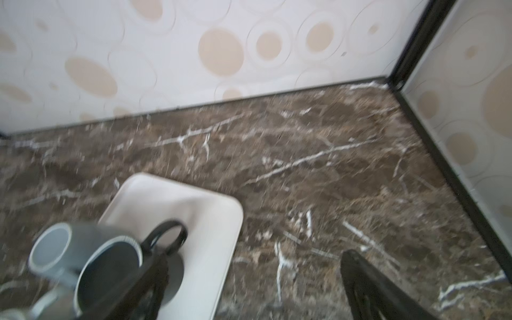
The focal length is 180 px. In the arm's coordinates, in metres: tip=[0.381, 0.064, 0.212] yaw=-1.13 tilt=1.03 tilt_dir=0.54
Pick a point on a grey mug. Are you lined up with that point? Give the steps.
Grey mug: pixel (51, 247)
Spot straight below the gripper: (276, 270)
Error right in the image ≈ -0.277 m
Error up in the image ≈ 0.025 m
Image right, in the arm's axes = (cos(yaw), sin(yaw)) = (cos(-1.13), sin(-1.13)) = (0.427, -0.904)
Image up, in the arm's axes = (-sin(yaw), cos(yaw)) = (0.904, 0.427)
Move = error right * image right + error up * image up = -0.277 * (0.427, -0.904) + 0.025 * (0.904, 0.427) = (-0.096, 0.261) m
New position = tip + move = (0.381, 0.064) + (-0.096, 0.261) = (0.285, 0.325) m
Distance to move = sqrt((-0.096)^2 + 0.261^2) = 0.278 m
Lined up (within 0.02 m)? 0.278 >= 0.02, so no
